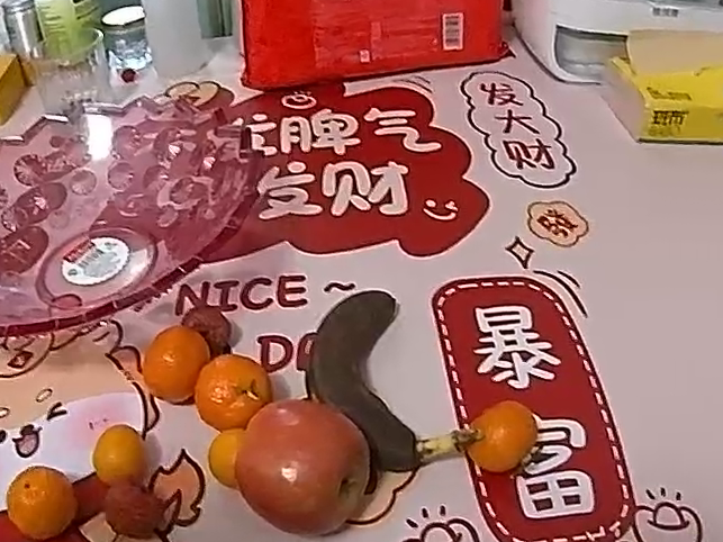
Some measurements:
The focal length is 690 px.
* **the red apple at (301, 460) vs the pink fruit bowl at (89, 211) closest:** The red apple
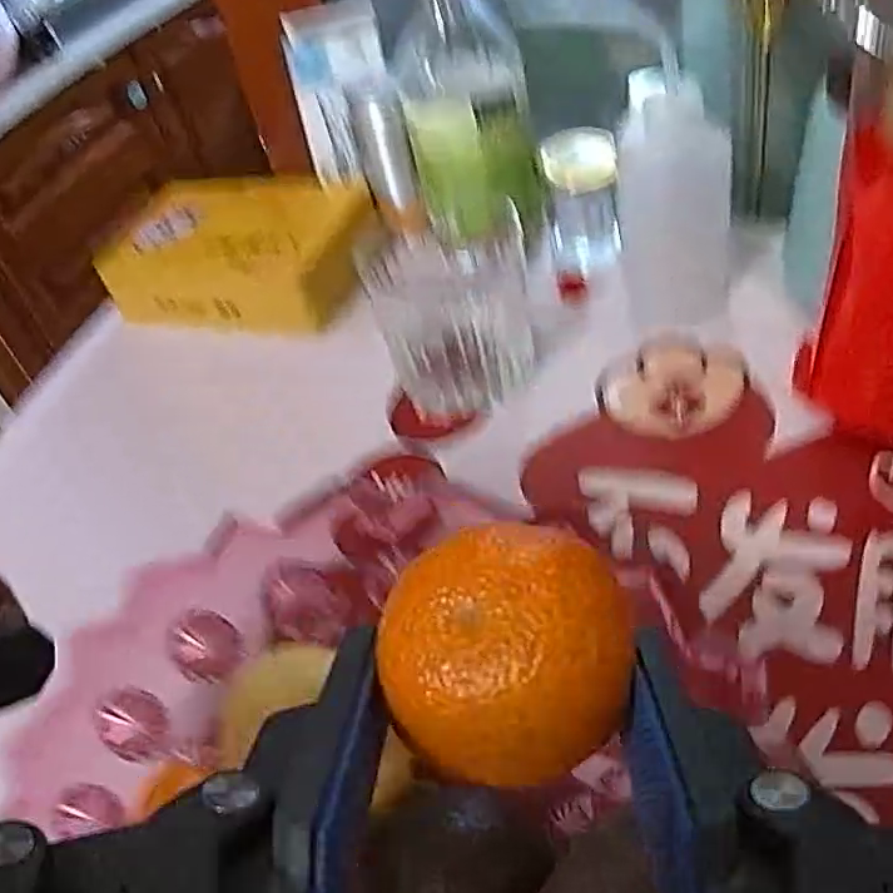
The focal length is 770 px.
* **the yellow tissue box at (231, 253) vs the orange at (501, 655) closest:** The orange
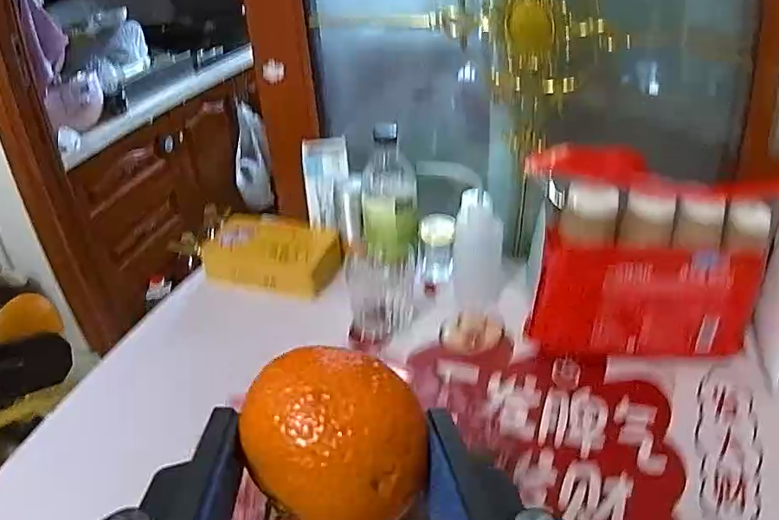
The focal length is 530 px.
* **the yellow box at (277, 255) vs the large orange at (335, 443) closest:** The large orange
